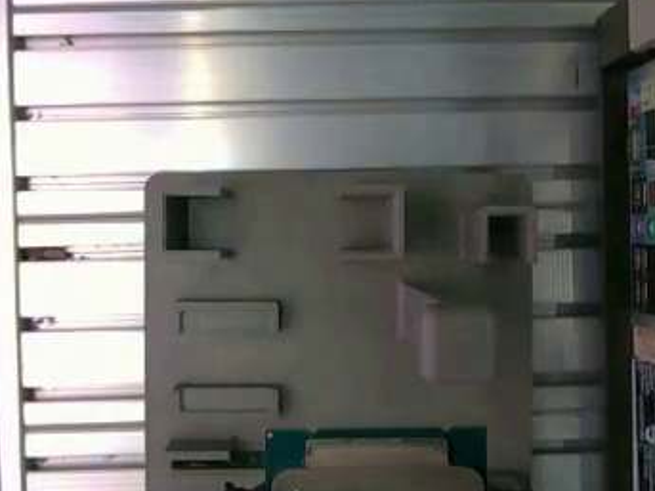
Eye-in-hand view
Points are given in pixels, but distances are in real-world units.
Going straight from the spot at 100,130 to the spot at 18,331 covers 123 millimetres.
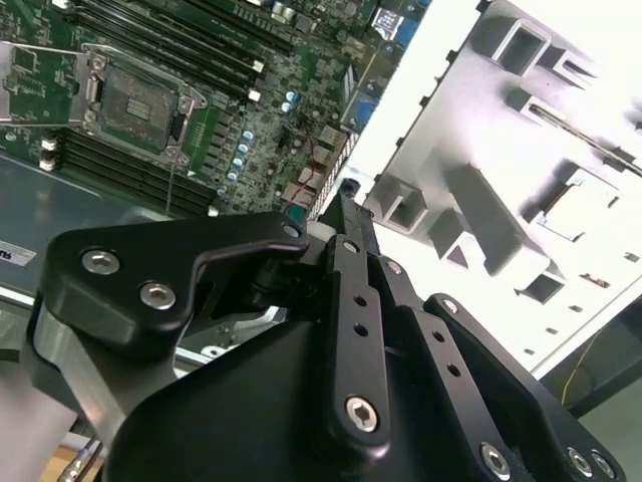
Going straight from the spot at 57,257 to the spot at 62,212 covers 315 millimetres.
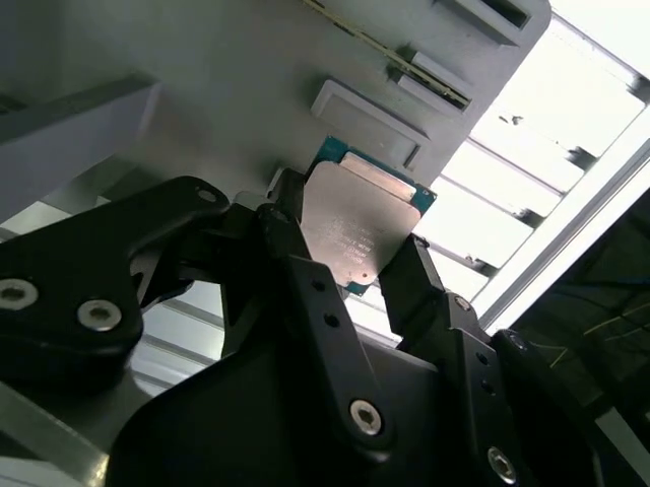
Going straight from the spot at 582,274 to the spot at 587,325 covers 233 millimetres.
